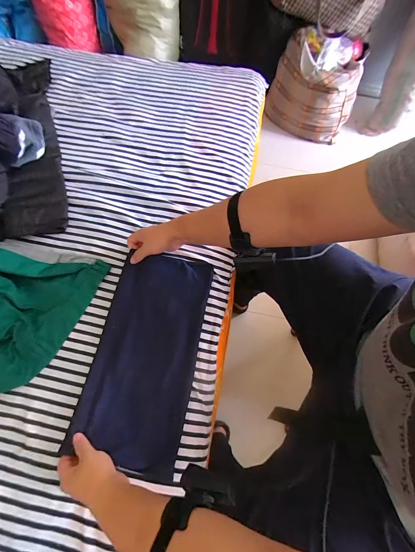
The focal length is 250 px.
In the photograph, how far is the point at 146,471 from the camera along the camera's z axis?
1.416 ft

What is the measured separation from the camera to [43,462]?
17.24 inches

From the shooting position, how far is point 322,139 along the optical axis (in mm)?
1348

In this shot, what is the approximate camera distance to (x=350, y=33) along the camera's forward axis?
3.644ft

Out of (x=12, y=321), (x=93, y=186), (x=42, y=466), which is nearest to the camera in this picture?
(x=42, y=466)

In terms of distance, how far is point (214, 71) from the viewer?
80.8 centimetres

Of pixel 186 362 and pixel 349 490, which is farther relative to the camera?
pixel 186 362

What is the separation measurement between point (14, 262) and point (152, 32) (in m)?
1.369

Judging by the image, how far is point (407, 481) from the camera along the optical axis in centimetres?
25.7

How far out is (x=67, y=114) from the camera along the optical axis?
71.2cm

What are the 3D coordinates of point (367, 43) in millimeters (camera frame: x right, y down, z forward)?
(776, -1126, 1213)

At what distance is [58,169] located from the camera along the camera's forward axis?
64.1 cm

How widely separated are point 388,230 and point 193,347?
1.258 feet

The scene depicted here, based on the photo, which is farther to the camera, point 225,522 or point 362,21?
point 362,21

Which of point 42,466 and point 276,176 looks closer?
point 42,466

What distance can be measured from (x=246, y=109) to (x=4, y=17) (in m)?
1.498

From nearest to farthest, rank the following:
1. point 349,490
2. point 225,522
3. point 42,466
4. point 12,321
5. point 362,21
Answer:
1. point 225,522
2. point 349,490
3. point 42,466
4. point 12,321
5. point 362,21

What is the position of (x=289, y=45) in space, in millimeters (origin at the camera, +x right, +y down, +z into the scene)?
(359, -1012, 1096)

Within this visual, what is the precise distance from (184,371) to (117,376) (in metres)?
0.129

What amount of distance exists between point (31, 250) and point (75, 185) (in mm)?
202

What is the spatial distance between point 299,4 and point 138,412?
1610 mm

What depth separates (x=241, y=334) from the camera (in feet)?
3.314

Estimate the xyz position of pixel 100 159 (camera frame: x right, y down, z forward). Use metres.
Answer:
(-0.289, -0.315, 0.670)
